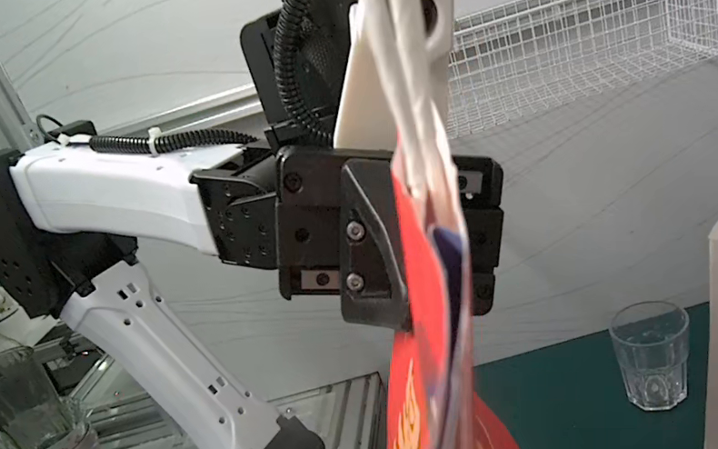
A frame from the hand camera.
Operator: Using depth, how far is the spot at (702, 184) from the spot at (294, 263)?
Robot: 0.629 meters.
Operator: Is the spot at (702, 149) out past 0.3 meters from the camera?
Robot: Yep.
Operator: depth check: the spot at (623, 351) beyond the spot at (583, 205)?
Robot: Nope.
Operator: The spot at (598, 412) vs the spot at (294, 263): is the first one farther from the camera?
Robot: Yep.
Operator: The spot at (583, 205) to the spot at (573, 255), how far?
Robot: 0.065 meters.
